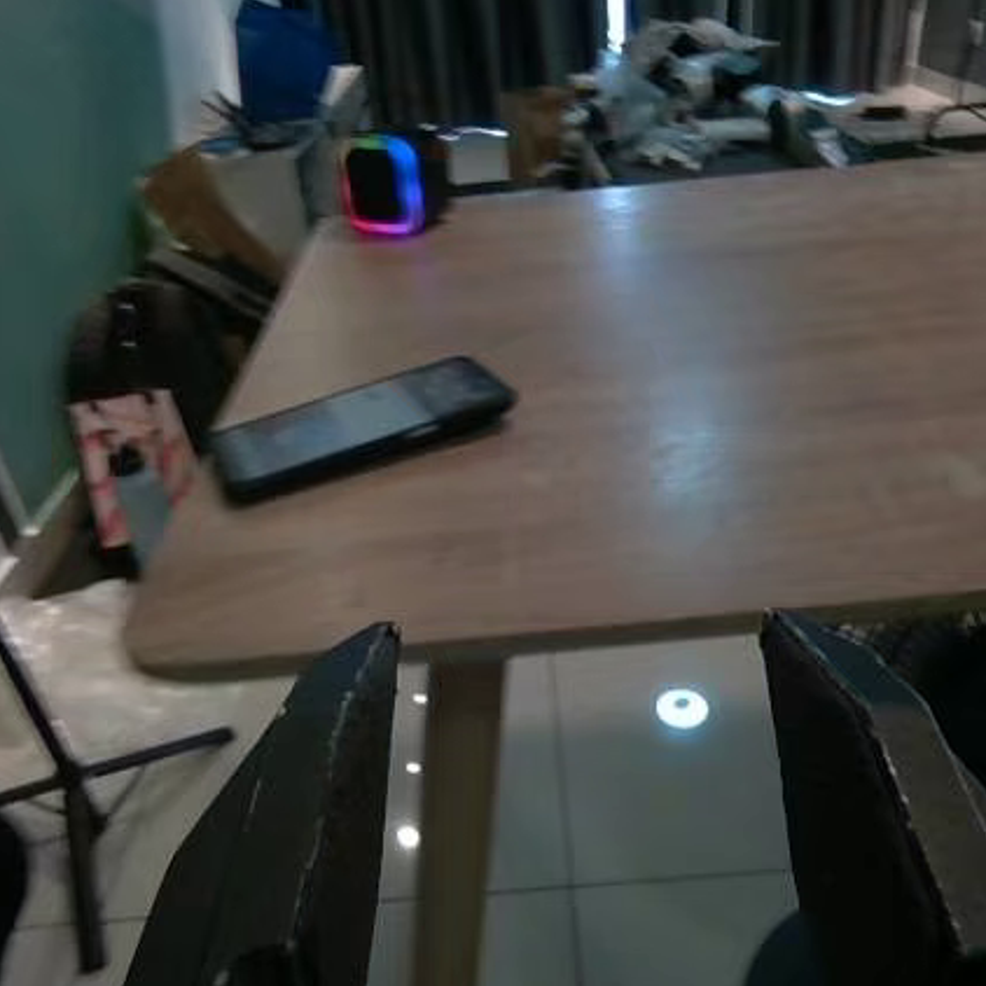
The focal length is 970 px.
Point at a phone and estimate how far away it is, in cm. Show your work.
Pixel: (351, 428)
Edge pixels: (219, 470), (502, 382)
Size in pixels = √((502 − 219)² + (470 − 382)²) = 296 px
Physical size ≈ 14.5 cm
Distance from the camera = focal length × physical size / size in pixels = 970 × 14.5 / 296 = 47.5 cm
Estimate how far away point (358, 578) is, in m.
0.39
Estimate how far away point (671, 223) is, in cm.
77.2
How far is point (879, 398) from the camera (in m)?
0.47
